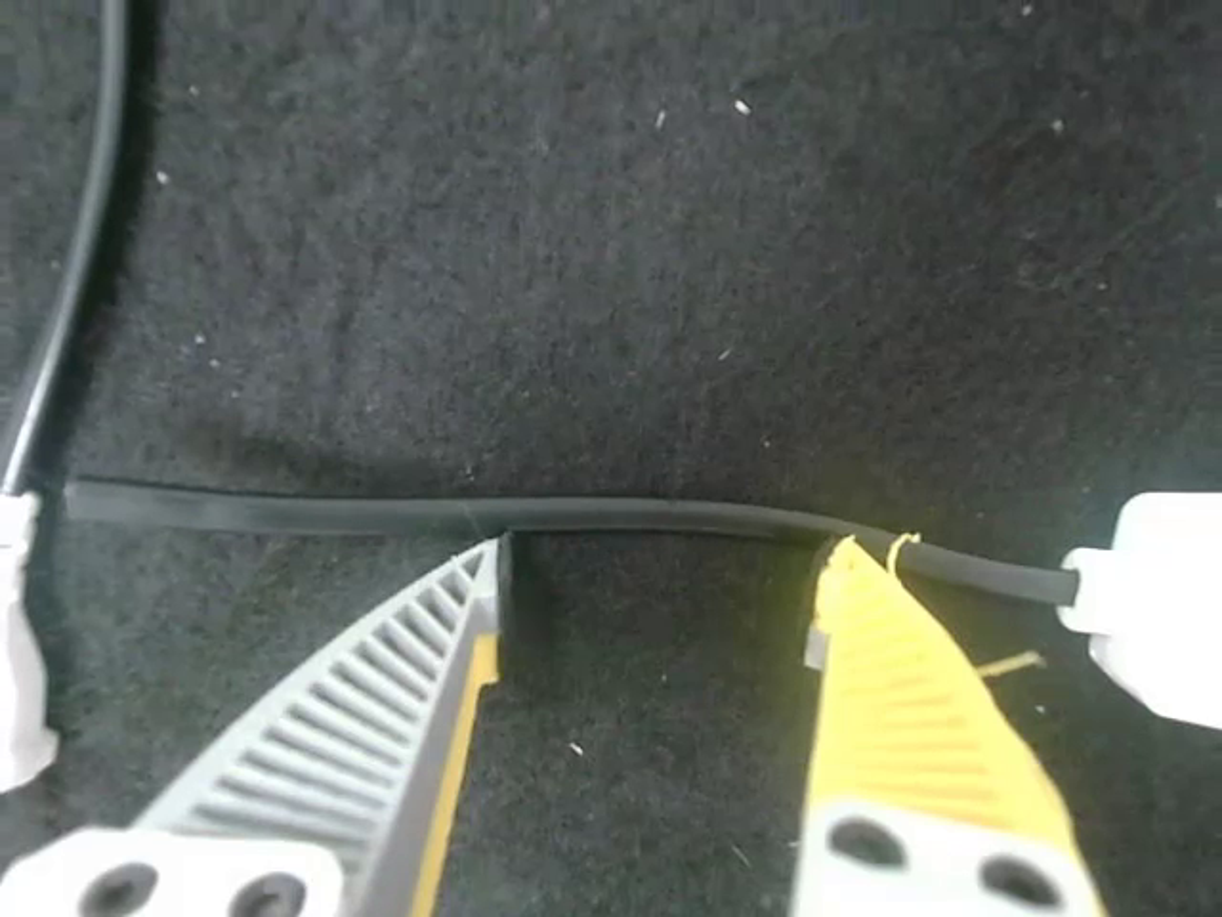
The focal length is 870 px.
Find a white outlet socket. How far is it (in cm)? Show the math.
Pixel: (1165, 602)
Endpoints: (1138, 495), (1138, 702)
Apparent size = 702 − 495 = 207 px
True size ≈ 2.7 cm
Depth = focal length × true size / apparent size = 870 × 2.7 / 207 = 11.3 cm
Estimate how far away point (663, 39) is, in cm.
11.0
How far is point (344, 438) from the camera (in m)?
0.117
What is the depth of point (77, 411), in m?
0.115
